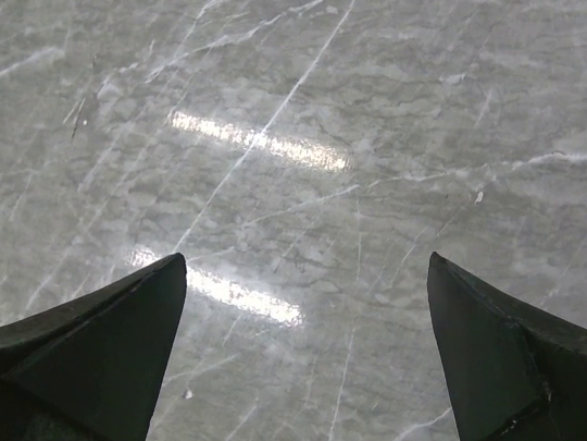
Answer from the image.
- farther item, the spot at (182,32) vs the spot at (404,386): the spot at (182,32)
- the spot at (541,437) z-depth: 3 inches
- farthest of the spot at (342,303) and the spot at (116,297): the spot at (342,303)
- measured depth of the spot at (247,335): 13 inches
